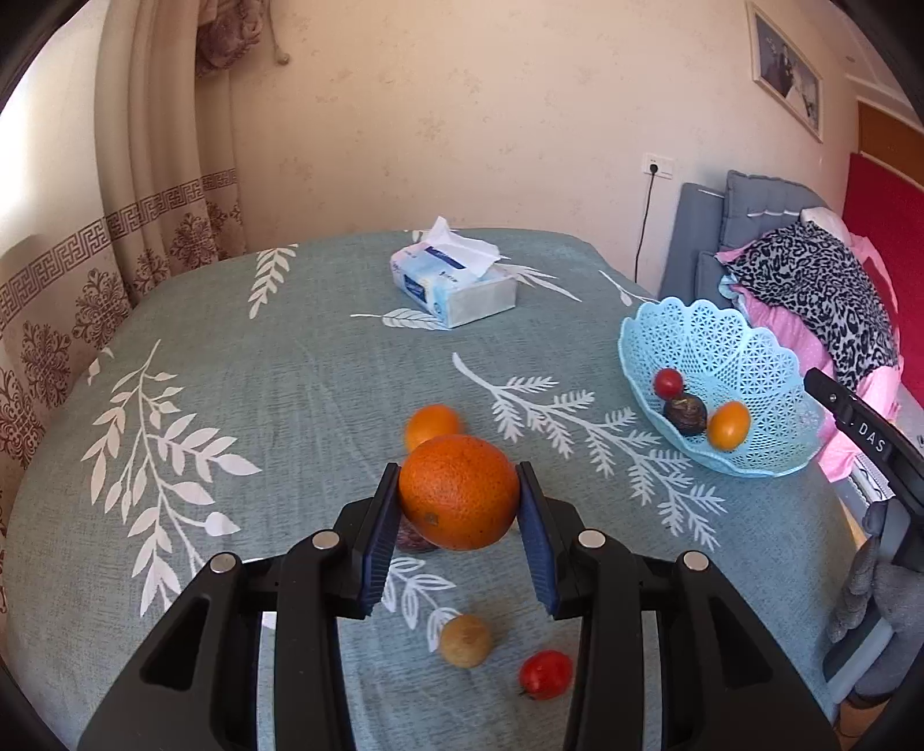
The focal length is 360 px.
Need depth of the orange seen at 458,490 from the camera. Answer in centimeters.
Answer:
9.8 centimeters
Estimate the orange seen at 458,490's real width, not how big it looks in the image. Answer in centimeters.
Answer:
3.7 centimeters
